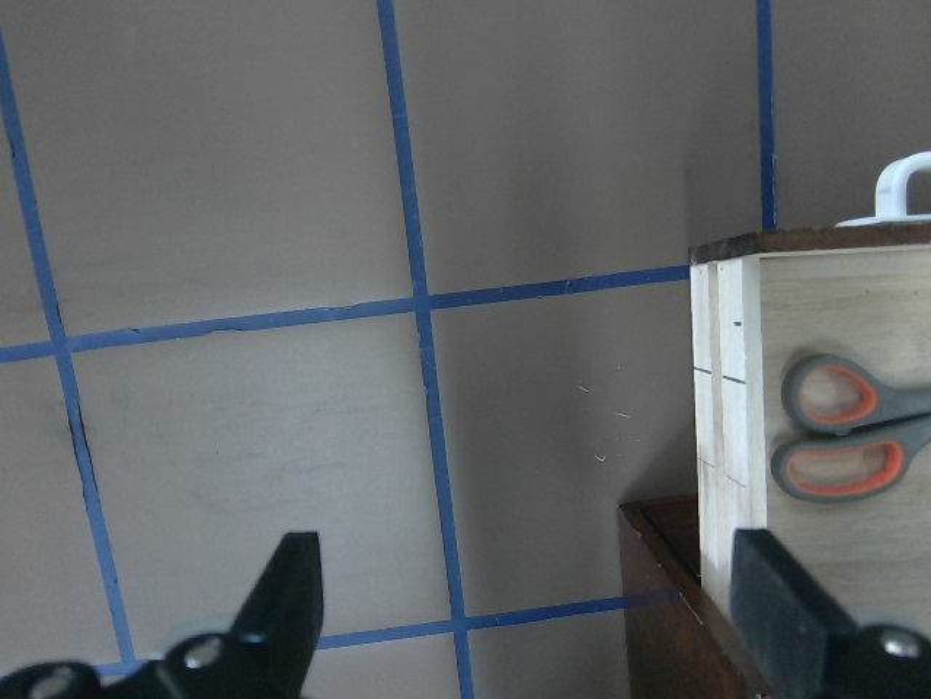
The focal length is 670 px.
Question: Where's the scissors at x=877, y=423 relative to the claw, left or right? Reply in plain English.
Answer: With respect to the fingers, the scissors at x=877, y=423 is located on the right.

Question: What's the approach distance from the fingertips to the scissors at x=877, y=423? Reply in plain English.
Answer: In the pointing direction, the distance still to close between the jaws and the scissors at x=877, y=423 is 195 millimetres.

